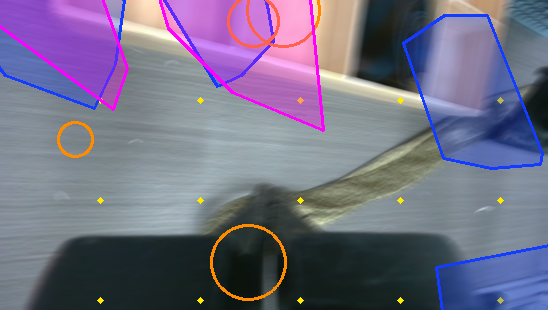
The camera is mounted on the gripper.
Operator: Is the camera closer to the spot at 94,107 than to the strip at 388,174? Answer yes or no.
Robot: Yes.
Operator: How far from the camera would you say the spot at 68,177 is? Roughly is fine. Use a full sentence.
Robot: From the lens, the spot at 68,177 is about 22 centimeters away.
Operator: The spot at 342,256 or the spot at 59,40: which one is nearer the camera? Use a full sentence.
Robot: For the spot at 342,256 versus the spot at 59,40, closer to the camera is the spot at 342,256.
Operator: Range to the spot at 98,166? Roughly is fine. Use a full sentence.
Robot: The spot at 98,166 is at a depth of 22 centimeters.
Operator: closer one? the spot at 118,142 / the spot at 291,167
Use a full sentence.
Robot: Of the spot at 118,142 and the spot at 291,167, the camera is closer to the spot at 118,142.
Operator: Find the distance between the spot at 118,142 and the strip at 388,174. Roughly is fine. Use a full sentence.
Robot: Between the spot at 118,142 and the strip at 388,174, the distance is 30 centimeters.
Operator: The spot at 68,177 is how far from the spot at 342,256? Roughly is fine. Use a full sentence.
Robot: Going straight from the spot at 342,256 to the spot at 68,177 covers 25 centimeters.
